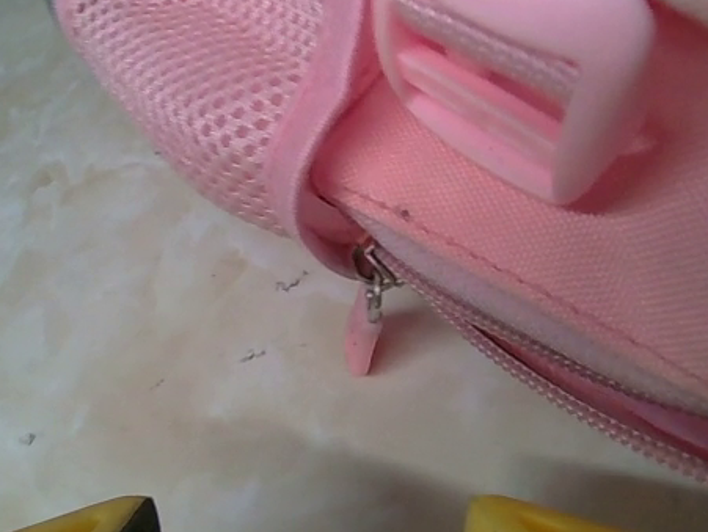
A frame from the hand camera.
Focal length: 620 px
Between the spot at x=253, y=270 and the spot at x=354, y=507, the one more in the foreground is the spot at x=354, y=507.
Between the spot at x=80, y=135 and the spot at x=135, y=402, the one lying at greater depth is the spot at x=80, y=135.
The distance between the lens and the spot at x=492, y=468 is 11.8cm.
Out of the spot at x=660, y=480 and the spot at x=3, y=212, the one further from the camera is the spot at x=3, y=212.
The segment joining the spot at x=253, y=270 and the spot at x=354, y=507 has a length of 7.0cm.
